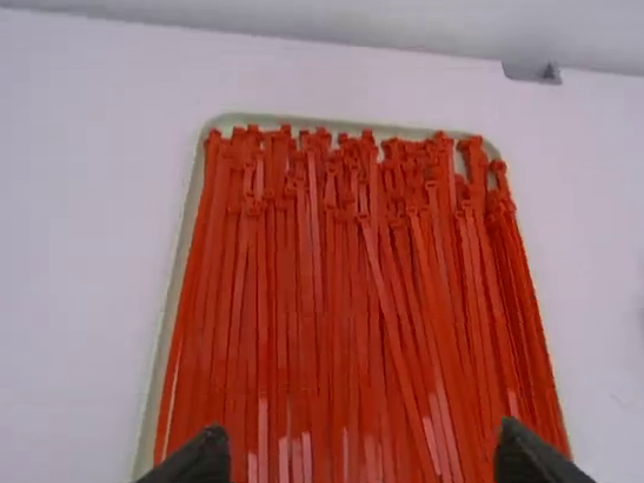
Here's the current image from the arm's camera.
the shallow tray at column 192, row 192 distance from fingertips:
0.299 meters
